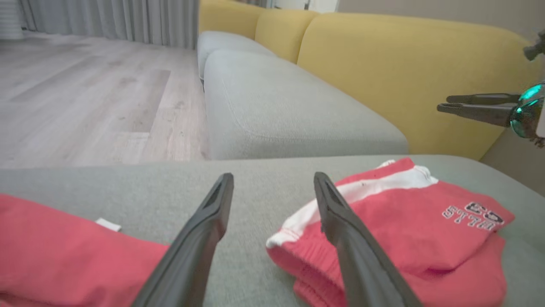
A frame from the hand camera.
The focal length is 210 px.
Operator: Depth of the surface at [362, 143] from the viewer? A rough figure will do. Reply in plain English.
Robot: The depth at the surface at [362, 143] is 565 mm.
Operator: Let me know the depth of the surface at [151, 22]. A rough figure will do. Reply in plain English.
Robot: The estimated depth of the surface at [151, 22] from the camera is 2570 mm.
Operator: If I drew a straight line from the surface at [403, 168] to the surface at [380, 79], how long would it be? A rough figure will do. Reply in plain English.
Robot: The 3D distance between the surface at [403, 168] and the surface at [380, 79] comes to 595 mm.
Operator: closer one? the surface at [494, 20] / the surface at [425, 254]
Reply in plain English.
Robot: Checking the surface at [494, 20] against the surface at [425, 254], the one with less depth is the surface at [425, 254].
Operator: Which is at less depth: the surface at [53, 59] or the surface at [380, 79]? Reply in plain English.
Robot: In this photo, of the surface at [53, 59] and the surface at [380, 79], the one closer to the camera is the surface at [380, 79].
